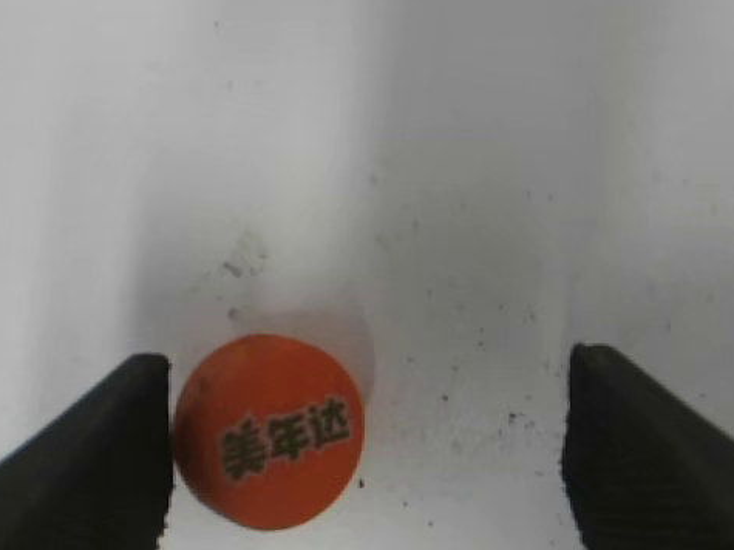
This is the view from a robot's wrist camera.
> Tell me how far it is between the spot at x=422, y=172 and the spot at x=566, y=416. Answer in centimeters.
Roughly 4.9 centimeters.
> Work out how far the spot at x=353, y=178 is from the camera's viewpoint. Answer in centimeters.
Roughly 12.9 centimeters.
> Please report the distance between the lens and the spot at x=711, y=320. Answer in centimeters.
Roughly 12.7 centimeters.
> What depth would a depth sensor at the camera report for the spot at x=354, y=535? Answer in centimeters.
Roughly 13.6 centimeters.
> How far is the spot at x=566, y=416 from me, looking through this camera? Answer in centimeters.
Roughly 13.1 centimeters.
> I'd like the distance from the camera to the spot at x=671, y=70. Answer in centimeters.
Roughly 12.3 centimeters.
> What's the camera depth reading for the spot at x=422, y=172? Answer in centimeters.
Roughly 12.8 centimeters.
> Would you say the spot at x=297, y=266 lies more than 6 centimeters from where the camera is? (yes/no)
Yes.
